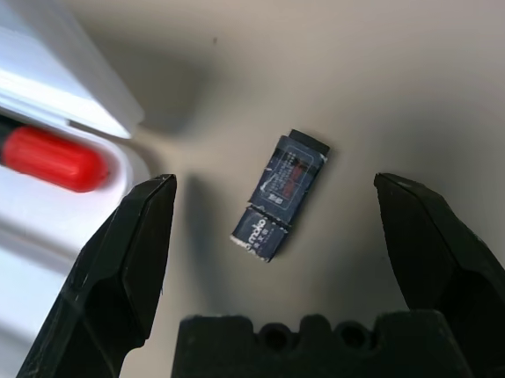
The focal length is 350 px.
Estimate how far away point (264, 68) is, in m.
0.14
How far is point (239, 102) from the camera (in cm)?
13.5
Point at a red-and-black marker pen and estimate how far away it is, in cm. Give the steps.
Position in the image: (28, 149)
Edge pixels: (28, 174), (43, 130)
Size in pixels = sqrt((43 - 28)**2 + (174 - 130)**2) = 46 px
True size ~ 1.7 cm
Depth = focal length * true size / size in pixels = 350 * 1.7 / 46 = 12.9 cm
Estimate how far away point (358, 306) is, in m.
0.12
